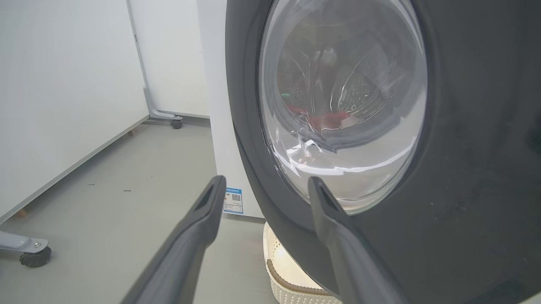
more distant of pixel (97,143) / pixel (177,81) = pixel (177,81)
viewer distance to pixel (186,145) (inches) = 41.7
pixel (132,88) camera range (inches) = 41.4
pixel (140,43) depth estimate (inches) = 40.1
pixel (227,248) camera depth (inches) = 23.0
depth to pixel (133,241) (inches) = 23.0
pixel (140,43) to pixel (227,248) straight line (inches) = 43.6
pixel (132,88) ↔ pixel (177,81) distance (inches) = 8.8
